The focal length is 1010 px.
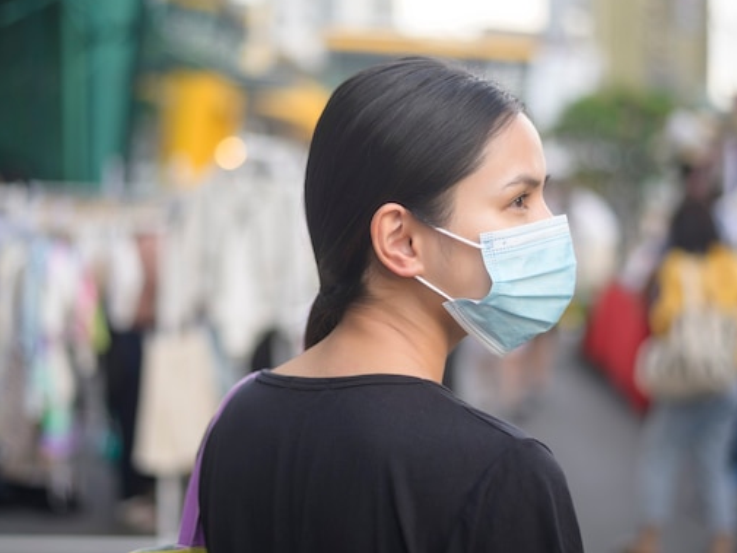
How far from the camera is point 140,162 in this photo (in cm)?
2224

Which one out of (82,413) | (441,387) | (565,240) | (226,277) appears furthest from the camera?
(82,413)

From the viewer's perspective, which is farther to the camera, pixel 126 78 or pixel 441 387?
pixel 126 78

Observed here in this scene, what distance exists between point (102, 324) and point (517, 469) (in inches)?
214

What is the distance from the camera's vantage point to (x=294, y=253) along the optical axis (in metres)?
5.16

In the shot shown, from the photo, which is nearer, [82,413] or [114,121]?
[82,413]

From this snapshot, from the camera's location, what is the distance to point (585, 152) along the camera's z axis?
31.2 m

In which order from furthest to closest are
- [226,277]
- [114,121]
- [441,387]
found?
[114,121], [226,277], [441,387]

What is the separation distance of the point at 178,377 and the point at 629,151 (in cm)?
2672

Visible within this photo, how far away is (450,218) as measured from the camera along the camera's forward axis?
131 centimetres

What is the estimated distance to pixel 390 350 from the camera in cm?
133

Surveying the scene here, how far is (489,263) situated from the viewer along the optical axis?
4.47 feet

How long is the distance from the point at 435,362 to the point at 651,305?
13.3 feet

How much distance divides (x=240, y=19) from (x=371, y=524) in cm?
2282

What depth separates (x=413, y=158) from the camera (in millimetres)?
1275

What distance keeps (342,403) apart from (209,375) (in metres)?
4.16

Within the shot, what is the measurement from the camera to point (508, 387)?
30.3ft

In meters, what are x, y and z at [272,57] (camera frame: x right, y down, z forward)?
(-2.15, -4.90, 22.79)

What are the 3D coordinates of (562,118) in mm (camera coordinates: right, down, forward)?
(6039, -4904, 31452)

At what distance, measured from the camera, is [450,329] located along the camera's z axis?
1407 millimetres

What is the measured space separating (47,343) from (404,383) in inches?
188

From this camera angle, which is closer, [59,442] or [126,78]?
[59,442]

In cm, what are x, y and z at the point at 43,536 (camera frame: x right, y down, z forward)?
(-188, 150, 591)
